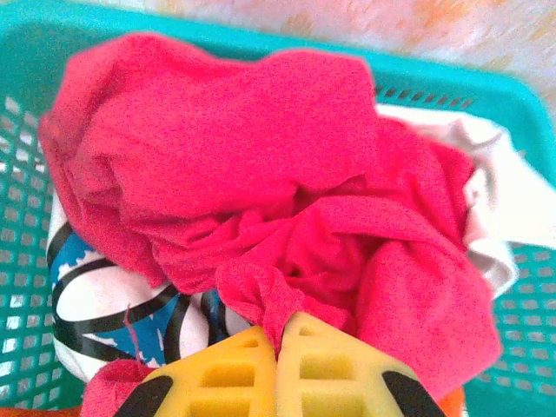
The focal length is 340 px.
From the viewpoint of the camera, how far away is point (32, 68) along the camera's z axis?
0.175m

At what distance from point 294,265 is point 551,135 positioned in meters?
0.212

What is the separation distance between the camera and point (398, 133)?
232mm

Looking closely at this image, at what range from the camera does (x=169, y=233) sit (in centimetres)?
17.2

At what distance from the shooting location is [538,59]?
22.8 centimetres

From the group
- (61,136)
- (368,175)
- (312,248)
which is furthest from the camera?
(368,175)

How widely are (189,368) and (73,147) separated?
0.158 m

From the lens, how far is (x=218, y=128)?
0.156 metres

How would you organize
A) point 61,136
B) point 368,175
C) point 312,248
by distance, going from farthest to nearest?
point 368,175 > point 61,136 > point 312,248

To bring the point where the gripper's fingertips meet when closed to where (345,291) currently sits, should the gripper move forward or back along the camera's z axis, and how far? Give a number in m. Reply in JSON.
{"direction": "forward", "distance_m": 0.063}

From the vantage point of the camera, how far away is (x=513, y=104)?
0.241 metres

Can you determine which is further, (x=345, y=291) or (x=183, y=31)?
(x=183, y=31)

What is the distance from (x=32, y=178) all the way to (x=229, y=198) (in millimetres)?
110

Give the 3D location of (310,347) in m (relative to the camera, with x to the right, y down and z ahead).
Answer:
(0.008, 0.030, 0.074)

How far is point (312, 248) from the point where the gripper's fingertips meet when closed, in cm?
6.7

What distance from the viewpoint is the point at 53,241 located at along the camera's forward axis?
7.18 inches

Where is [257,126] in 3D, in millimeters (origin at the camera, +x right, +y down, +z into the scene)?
(-8, -39, 161)

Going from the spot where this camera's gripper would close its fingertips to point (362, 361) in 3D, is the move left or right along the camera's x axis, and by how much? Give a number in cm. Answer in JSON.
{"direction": "right", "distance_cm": 1.7}

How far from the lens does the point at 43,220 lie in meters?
0.187

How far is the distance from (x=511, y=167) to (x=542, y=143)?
0.027 meters

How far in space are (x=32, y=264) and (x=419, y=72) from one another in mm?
253

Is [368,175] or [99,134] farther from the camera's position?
[368,175]

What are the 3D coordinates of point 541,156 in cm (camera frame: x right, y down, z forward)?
(18.3, -3.6, 23.1)

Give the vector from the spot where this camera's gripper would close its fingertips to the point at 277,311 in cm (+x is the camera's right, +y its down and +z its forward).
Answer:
(0.0, -0.9, -0.8)

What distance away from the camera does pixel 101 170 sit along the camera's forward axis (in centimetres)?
16.3

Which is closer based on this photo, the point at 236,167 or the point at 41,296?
the point at 236,167

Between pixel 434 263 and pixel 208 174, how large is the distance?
0.343 ft
